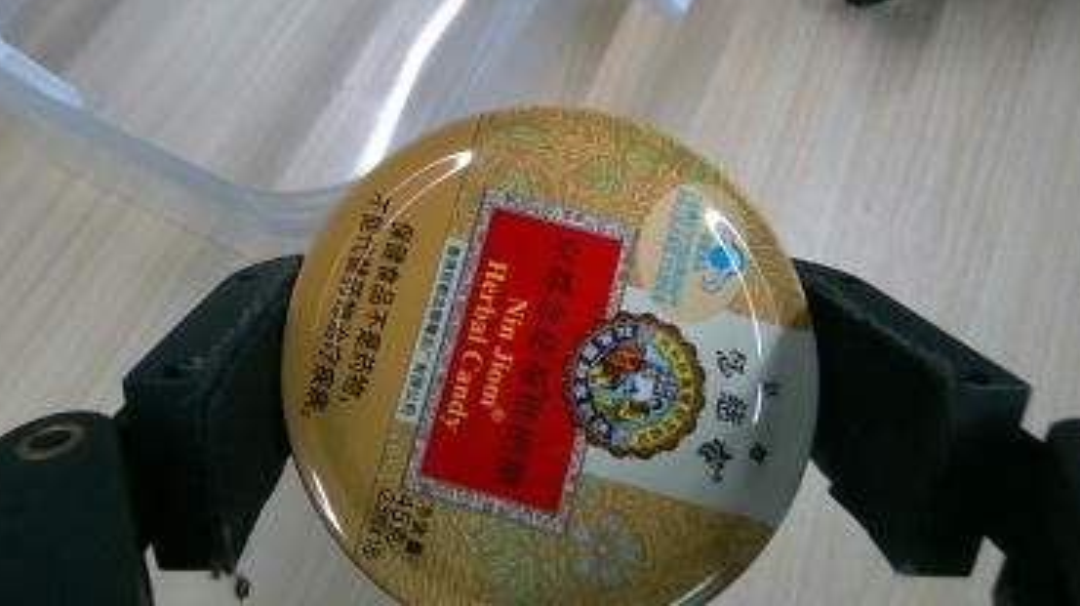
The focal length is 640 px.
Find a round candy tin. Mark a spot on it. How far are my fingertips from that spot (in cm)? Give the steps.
Where the fingertips would meet: at (534, 297), depth: about 11.4 cm
Round candy tin: at (551, 358), depth: about 7.8 cm
Forward = object depth - fingertip depth = 7.8 - 11.4 = -3.6 cm
Right of the fingertips: about -0.1 cm
Down from the fingertips: about 0.5 cm
Total distance = sqrt(forward^2 + right^2 + down^2) = sqrt((-3.6)^2 + (-0.1)^2 + 0.5^2) = 3.6 cm
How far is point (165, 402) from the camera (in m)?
0.064
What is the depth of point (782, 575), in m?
0.199
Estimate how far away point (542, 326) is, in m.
0.078
